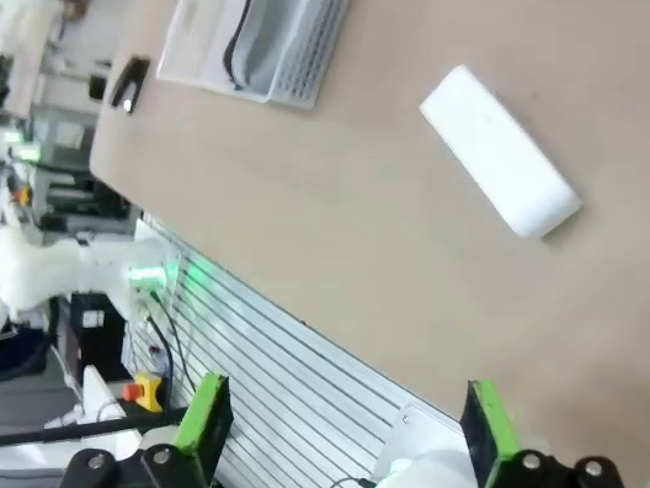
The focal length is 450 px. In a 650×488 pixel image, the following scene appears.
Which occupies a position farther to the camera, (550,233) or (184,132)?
(184,132)

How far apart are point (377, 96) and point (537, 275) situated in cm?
23.6

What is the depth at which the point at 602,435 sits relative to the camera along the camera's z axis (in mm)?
280

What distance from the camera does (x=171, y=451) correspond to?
0.304ft

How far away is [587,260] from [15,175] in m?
2.710

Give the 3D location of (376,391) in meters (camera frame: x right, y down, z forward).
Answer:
(0.070, 0.201, 0.582)

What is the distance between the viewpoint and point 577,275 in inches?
12.02

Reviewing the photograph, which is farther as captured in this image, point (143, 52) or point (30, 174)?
point (30, 174)

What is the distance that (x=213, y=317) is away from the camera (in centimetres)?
82.9

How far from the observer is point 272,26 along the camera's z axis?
43.7 cm

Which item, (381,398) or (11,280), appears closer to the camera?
(381,398)

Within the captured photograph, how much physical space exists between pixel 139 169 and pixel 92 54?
11.868 ft

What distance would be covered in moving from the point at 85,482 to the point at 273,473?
28.89 inches

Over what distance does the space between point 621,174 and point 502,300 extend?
0.141 m

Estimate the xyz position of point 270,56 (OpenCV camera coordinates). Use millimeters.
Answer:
(-58, -201, 444)

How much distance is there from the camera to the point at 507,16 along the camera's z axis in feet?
1.117

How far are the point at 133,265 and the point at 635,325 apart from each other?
0.914m

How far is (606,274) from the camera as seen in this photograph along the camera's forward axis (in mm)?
290

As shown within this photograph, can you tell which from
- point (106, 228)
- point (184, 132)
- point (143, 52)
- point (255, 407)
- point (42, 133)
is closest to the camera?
point (184, 132)

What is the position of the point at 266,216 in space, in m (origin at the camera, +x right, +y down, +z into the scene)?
(-0.071, -0.034, 0.539)

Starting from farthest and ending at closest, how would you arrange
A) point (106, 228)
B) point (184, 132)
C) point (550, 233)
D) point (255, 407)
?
point (106, 228) > point (255, 407) > point (184, 132) > point (550, 233)

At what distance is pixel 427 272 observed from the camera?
0.394 metres

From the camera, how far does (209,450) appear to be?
4.35 inches
